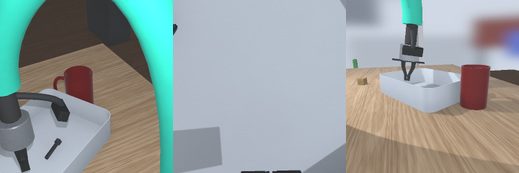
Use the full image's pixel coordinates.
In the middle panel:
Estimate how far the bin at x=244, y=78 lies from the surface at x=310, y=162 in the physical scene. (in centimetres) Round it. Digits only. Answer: 5
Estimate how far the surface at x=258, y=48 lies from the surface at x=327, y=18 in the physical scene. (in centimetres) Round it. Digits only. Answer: 3
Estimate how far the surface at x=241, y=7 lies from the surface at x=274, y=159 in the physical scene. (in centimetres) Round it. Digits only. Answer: 7
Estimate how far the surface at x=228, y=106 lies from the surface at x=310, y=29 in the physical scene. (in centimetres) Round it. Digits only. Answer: 5
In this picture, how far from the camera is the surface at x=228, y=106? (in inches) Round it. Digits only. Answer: 6
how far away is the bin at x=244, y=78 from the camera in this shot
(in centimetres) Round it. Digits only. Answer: 15
